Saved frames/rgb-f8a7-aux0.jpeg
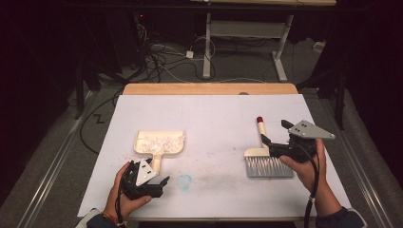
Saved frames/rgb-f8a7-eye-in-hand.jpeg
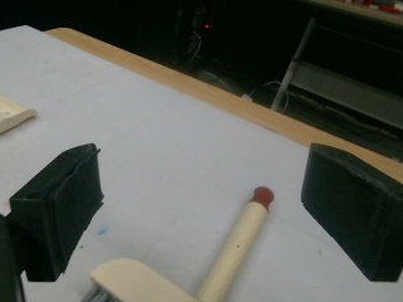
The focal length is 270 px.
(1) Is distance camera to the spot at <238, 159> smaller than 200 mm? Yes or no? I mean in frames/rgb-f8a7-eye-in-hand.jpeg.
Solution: no
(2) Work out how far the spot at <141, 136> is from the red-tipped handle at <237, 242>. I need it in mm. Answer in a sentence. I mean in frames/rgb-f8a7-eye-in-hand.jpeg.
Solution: A straight line from the spot at <141, 136> to the red-tipped handle at <237, 242> would be 186 mm long.
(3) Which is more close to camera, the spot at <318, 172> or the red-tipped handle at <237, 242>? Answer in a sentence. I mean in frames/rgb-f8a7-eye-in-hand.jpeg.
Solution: Depth-wise, of the spot at <318, 172> and the red-tipped handle at <237, 242>, the nearer is the spot at <318, 172>.
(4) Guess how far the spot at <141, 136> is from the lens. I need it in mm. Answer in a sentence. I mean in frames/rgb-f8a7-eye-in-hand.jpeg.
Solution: The distance from the camera to the spot at <141, 136> comes out to 353 mm.
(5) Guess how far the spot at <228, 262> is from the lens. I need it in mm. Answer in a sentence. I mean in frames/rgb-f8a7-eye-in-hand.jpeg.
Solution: The spot at <228, 262> is at a depth of 223 mm.
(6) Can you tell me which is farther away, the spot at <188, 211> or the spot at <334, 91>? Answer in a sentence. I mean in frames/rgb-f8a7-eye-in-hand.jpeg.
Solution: In terms of distance to the camera, between the spot at <188, 211> and the spot at <334, 91> the larger belongs to the spot at <334, 91>.
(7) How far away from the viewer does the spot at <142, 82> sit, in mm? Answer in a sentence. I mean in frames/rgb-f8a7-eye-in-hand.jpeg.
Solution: The image puts the spot at <142, 82> at a depth of 460 mm.
